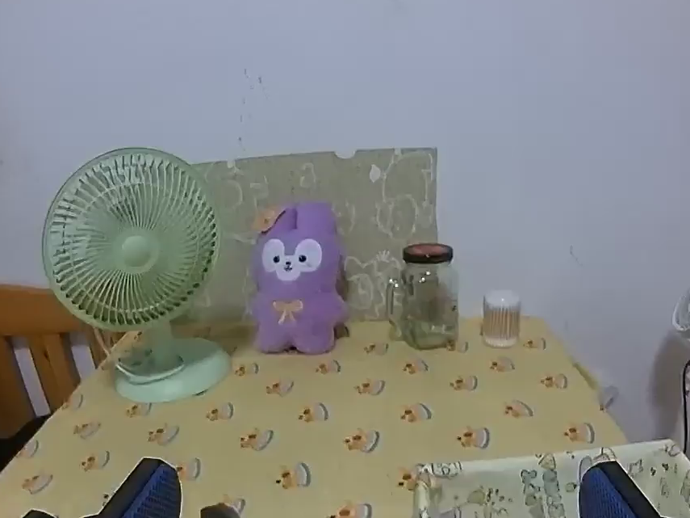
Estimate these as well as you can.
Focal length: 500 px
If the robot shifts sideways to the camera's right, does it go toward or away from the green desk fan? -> away from
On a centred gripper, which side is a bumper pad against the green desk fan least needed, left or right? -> right
